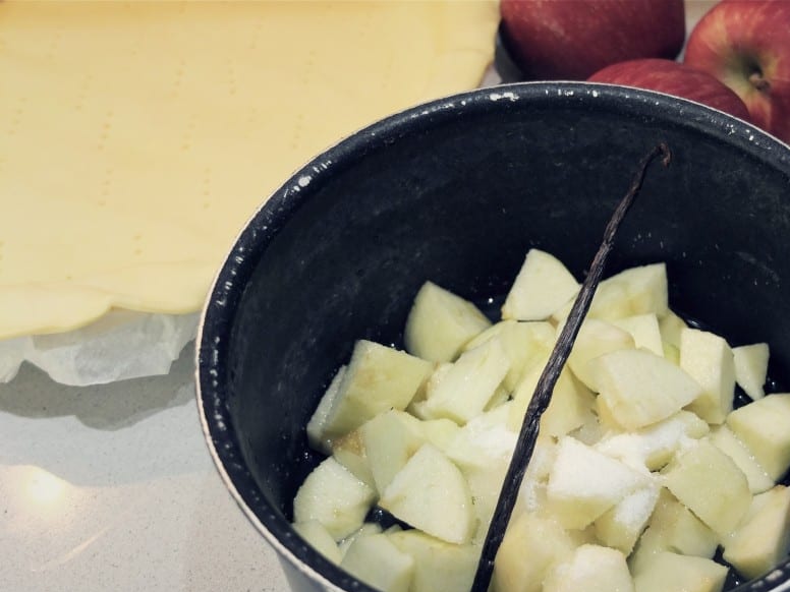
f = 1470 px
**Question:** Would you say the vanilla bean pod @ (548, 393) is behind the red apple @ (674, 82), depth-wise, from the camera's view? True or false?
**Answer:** False

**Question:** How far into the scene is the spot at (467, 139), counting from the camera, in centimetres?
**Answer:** 48.3 centimetres

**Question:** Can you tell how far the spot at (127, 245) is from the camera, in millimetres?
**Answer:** 539 millimetres

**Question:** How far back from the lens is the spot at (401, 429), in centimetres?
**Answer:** 46.6 centimetres

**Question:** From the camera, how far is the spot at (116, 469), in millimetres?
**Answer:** 516 millimetres

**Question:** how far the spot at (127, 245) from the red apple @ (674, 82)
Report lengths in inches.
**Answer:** 8.3 inches

